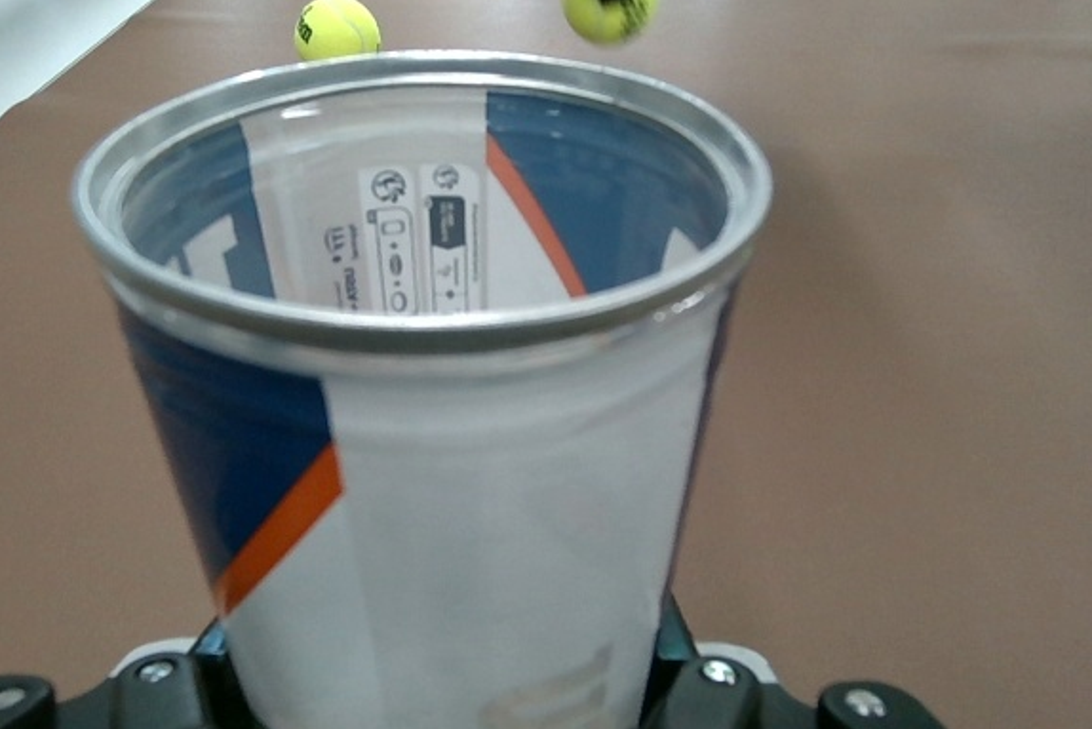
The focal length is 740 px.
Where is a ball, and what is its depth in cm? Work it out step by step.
Position in the image: (335, 27)
Edges: (296, 31), (375, 21)
Size in pixels = sqrt((375 - 296)**2 + (31 - 21)**2) = 80 px
Real size ~ 5.9 cm
Distance from the camera = focal length * real size / size in pixels = 740 * 5.9 / 80 = 54.6 cm
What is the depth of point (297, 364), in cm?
7.6
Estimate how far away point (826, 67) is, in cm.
63.8
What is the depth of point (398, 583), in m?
0.090
